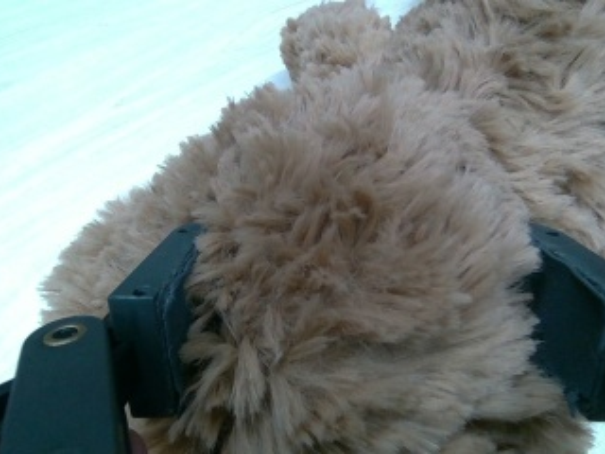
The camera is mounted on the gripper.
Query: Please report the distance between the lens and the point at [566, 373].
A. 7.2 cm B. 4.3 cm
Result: A.
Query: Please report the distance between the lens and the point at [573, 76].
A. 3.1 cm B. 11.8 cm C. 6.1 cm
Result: B.
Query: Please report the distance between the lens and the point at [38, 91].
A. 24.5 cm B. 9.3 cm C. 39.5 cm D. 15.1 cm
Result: A.
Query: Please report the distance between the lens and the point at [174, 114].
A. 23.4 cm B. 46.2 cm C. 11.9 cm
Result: A.
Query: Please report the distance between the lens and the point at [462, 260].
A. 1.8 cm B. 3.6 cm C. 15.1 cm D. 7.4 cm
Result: D.
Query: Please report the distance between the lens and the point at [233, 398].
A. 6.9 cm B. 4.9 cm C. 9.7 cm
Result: A.
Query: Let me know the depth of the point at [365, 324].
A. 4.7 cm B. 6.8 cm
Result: B.
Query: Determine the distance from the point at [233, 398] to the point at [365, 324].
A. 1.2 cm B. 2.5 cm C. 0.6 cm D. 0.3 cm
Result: B.
